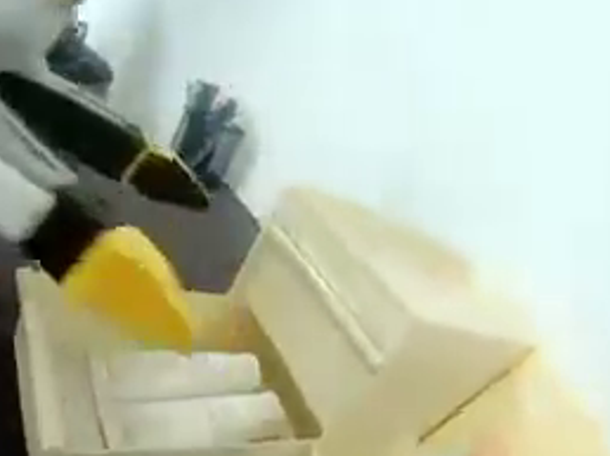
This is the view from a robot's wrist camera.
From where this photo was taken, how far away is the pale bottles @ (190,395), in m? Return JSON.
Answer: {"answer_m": 0.293}
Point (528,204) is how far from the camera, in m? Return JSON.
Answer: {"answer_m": 0.406}
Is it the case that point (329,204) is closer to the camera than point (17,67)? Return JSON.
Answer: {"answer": false}
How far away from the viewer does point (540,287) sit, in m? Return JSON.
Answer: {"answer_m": 0.384}
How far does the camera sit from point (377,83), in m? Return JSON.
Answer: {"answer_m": 0.560}
